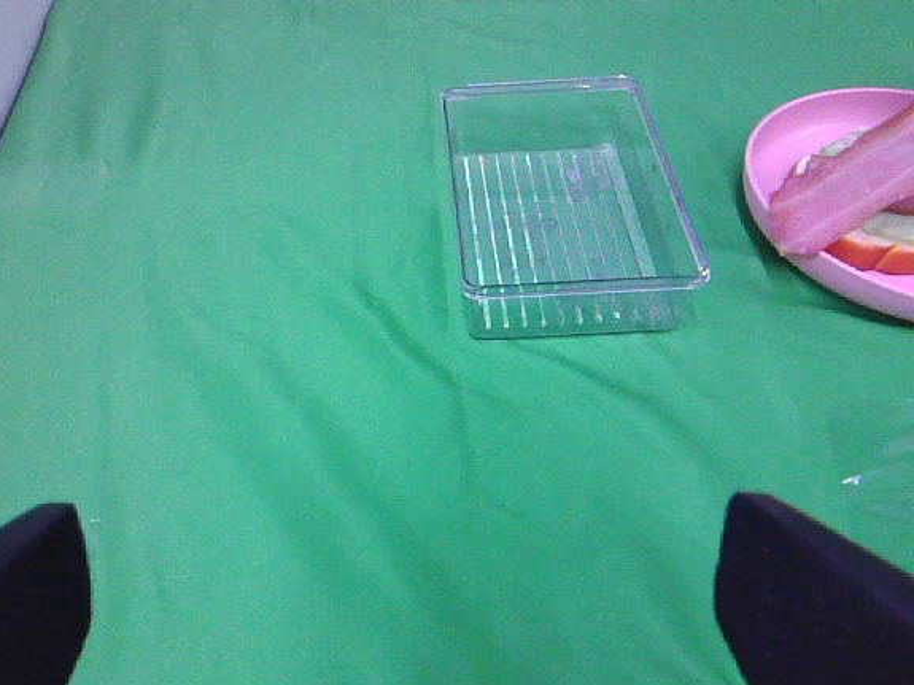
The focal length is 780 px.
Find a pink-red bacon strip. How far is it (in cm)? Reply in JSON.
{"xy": [824, 202], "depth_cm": 45.4}
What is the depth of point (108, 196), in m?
0.55
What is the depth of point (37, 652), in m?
0.10
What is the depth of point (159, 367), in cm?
44.9
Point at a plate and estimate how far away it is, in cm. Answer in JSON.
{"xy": [813, 119], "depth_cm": 54.8}
